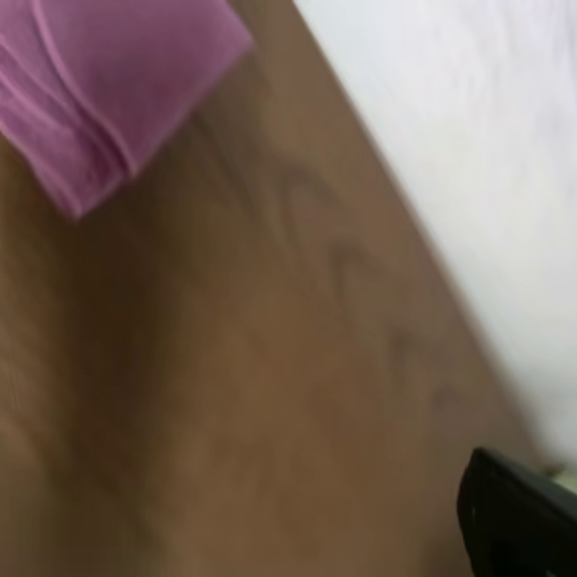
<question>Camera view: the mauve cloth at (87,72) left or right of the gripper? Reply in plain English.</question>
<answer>To center on the mauve cloth at (87,72), the arm must translate left.</answer>
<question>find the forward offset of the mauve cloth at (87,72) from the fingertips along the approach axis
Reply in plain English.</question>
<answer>Counting only the direction the gripper points, the mauve cloth at (87,72) is ahead of the jaw tips by 7.8 inches.</answer>
